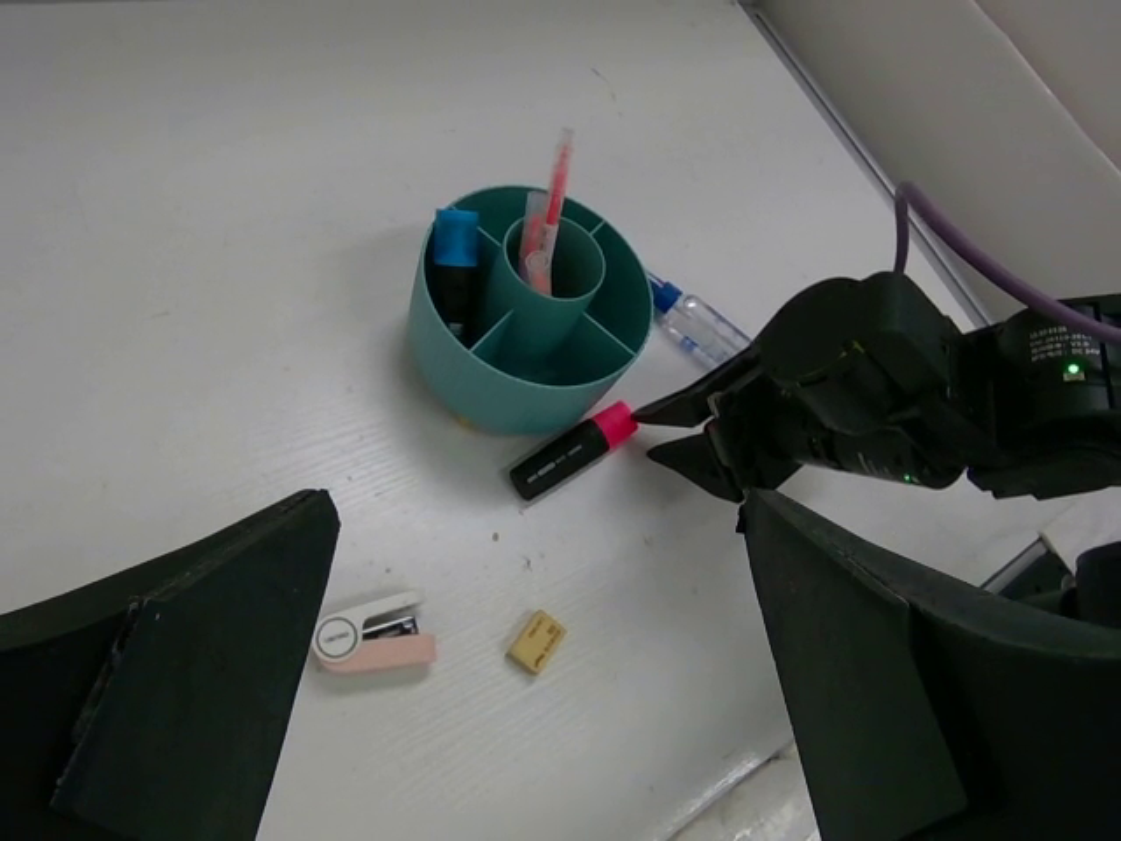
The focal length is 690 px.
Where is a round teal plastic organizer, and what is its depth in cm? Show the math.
Location: (543, 358)
Endpoints: (438, 396), (602, 219)
Size in the image = √((602 - 438)² + (396 - 219)²) = 241 px
Actual size ≈ 15.8 cm
Depth = focal length · actual size / size in the image = 690 · 15.8 / 241 = 45.2 cm
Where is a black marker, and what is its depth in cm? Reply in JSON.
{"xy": [578, 447], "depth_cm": 46.6}
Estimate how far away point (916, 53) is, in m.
0.734
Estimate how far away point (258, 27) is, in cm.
54.3
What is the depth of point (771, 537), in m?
0.131
